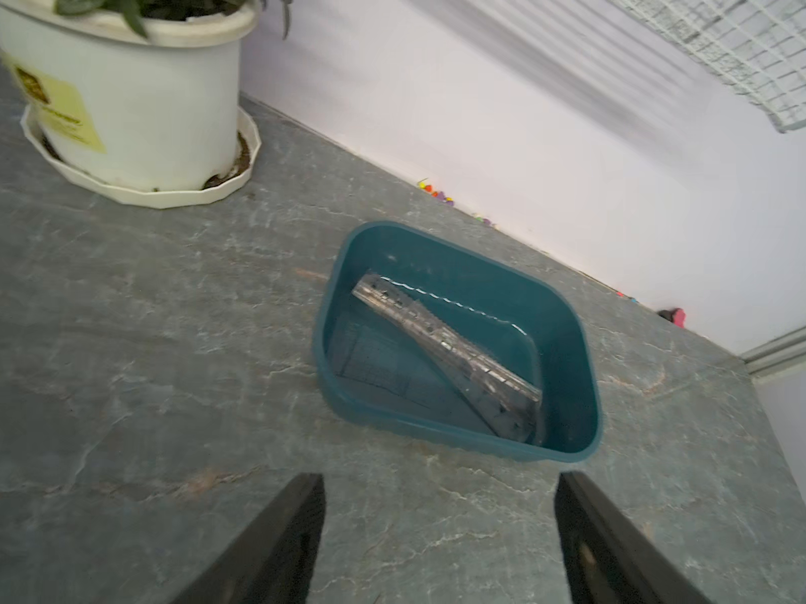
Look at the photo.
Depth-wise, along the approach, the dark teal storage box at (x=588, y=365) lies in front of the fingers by 0.194 meters.
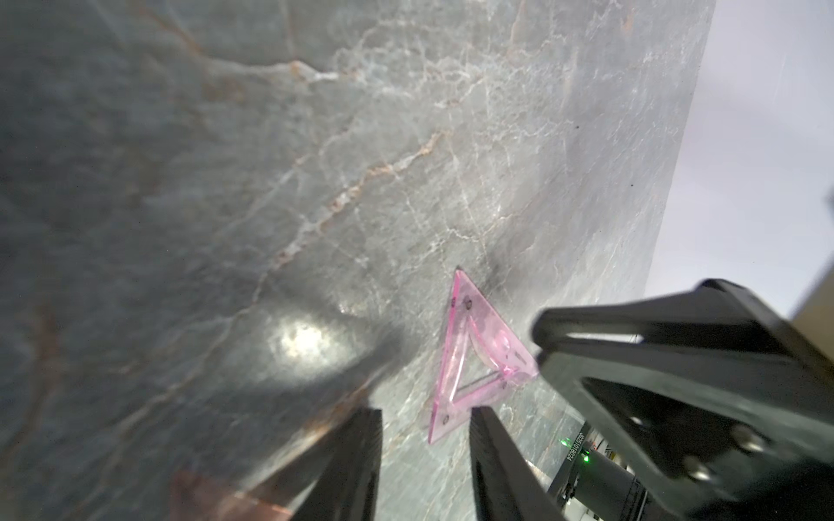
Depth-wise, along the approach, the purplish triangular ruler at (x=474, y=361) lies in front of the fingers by 0.039 meters.
